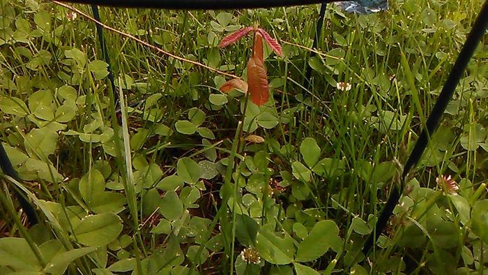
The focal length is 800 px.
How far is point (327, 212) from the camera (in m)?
0.720
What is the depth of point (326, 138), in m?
0.812
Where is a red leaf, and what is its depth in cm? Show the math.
Pixel: (257, 81)
Edge pixels: (254, 56), (260, 105)
Size in pixels = √((260 - 254)² + (105 - 56)²) = 49 px
Actual size ≈ 3.6 cm
Depth = focal length · actual size / size in pixels = 800 · 3.6 / 49 = 58.8 cm
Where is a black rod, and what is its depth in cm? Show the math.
Pixel: (104, 51)
Edge pixels: (93, 5), (116, 105)
Size in pixels = √((116 - 93)² + (105 - 5)²) = 103 px
Actual size ≈ 10.6 cm
Depth = focal length · actual size / size in pixels = 800 · 10.6 / 103 = 82.3 cm
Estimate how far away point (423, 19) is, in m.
0.989
